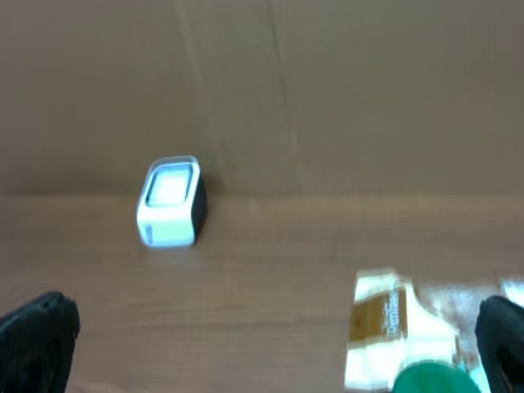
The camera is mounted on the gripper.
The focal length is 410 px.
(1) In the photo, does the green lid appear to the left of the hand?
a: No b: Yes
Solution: a
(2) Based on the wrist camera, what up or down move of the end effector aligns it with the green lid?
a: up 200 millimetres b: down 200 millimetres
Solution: b
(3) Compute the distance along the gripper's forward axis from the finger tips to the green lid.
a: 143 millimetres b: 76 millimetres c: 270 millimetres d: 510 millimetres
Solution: a
